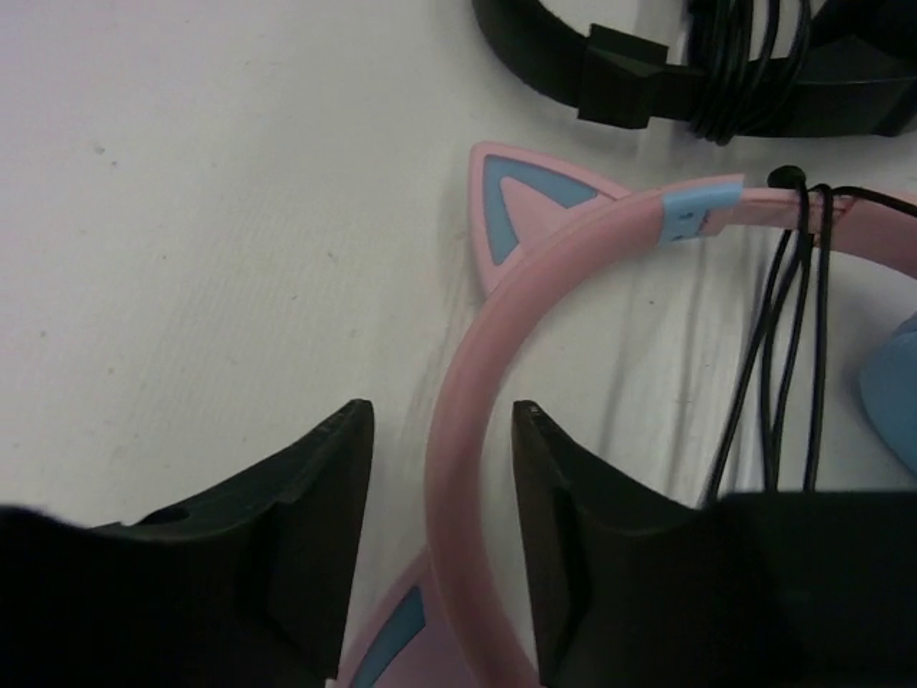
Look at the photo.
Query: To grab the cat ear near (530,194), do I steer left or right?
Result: right
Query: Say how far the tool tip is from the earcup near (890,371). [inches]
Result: 5.3
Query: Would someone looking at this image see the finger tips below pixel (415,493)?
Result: no
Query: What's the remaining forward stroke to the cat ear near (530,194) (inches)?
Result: 2.0
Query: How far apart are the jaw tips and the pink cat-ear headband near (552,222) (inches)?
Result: 2.3
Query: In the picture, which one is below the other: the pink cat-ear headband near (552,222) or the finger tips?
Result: the finger tips
